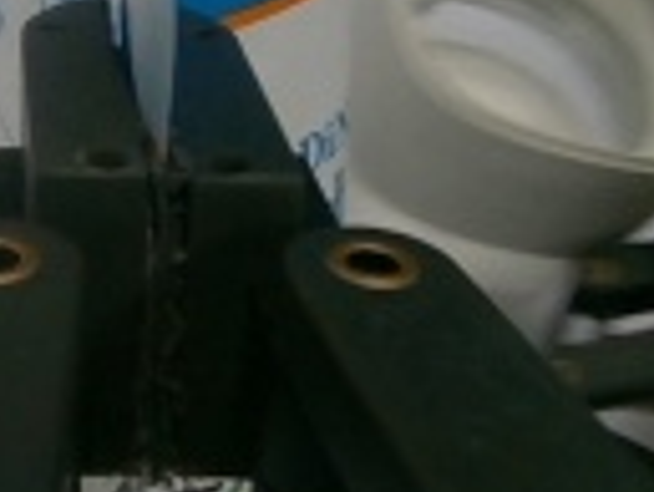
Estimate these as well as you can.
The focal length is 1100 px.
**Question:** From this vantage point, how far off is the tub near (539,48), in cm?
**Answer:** around 27.5 cm

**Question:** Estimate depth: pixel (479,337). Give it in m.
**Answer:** around 0.076 m

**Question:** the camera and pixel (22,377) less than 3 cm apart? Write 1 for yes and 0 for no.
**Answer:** 0

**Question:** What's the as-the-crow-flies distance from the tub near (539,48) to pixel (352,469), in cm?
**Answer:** around 21.8 cm

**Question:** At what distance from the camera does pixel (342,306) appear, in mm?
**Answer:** around 77 mm

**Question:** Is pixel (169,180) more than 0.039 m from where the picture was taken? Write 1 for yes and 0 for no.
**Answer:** 1

